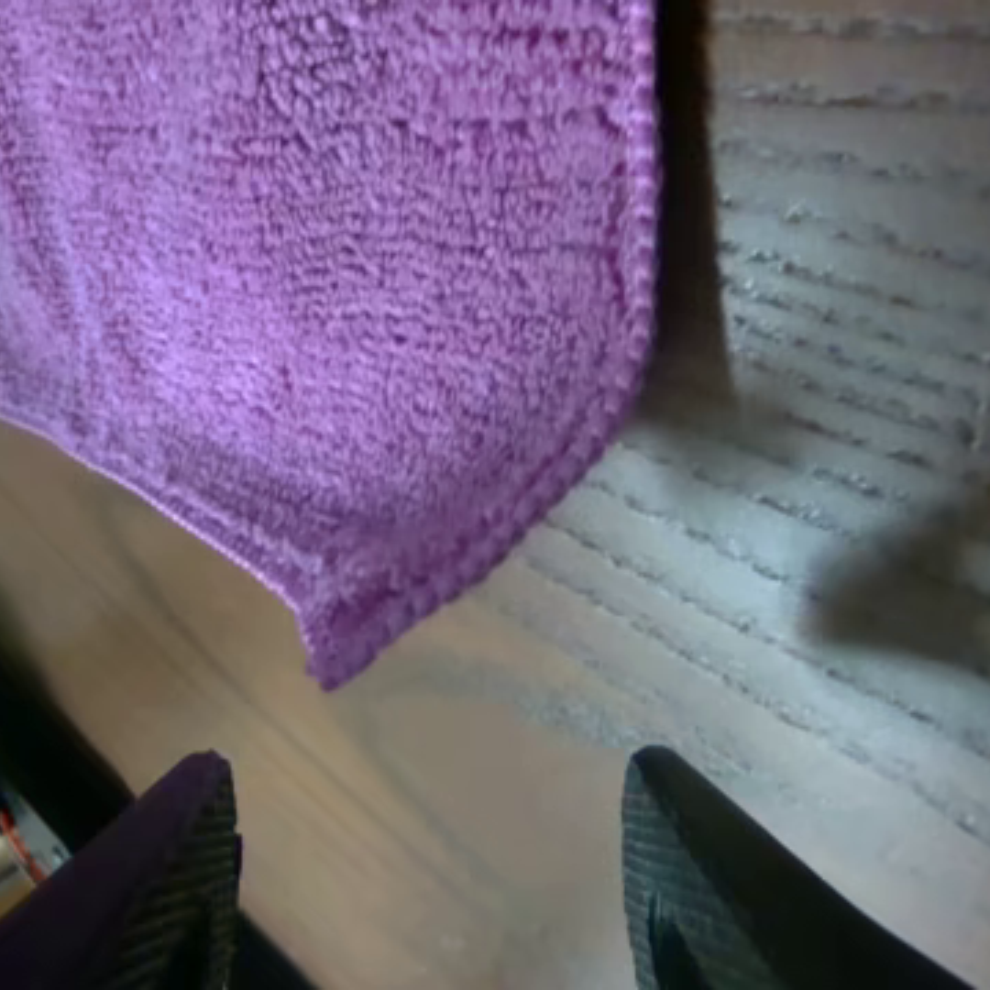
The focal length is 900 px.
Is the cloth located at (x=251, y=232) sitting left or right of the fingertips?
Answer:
Left, no doubt.
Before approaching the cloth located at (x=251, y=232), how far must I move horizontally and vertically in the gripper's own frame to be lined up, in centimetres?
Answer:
Shift 2.4 centimetres to the left and 5.1 centimetres up.
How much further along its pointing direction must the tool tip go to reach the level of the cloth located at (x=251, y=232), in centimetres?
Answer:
6.2 centimetres ahead.
